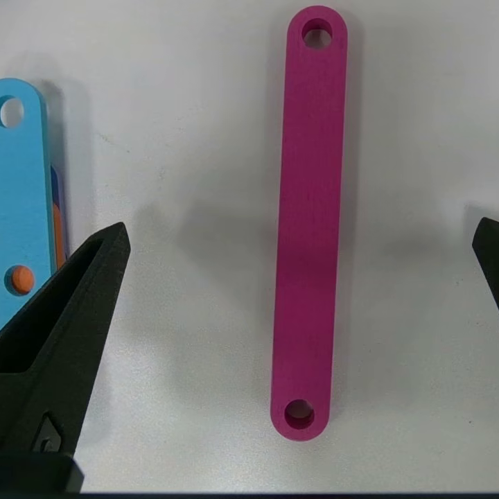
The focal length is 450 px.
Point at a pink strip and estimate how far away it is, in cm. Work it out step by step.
Location: (314, 64)
Opposite edges: (279, 222), (338, 224)
Size in pixels = sqrt((338 - 279)^2 + (224 - 222)^2) = 59 px
Actual size: about 1.7 cm
Depth = focal length * actual size / size in pixels = 450 * 1.7 / 59 = 13.0 cm
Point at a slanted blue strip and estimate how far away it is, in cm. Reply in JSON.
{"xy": [15, 174], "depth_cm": 13.2}
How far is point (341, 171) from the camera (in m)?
0.131
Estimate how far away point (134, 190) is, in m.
0.142
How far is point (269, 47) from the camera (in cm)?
13.9
